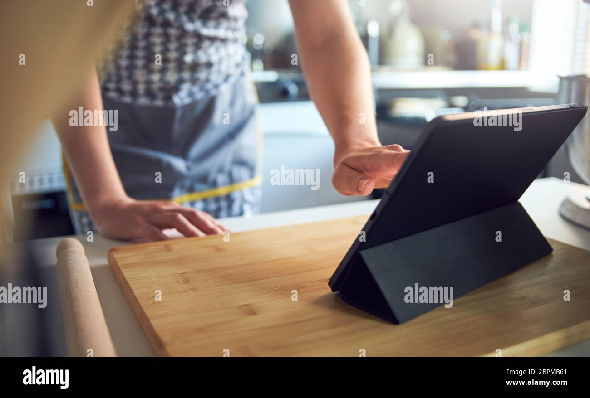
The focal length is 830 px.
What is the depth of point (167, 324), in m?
0.885
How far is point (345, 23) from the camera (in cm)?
134.9
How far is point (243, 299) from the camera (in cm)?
94.3
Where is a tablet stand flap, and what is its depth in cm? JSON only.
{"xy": [442, 264], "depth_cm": 95.2}
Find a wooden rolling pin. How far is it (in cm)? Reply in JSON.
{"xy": [81, 303], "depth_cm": 89.9}
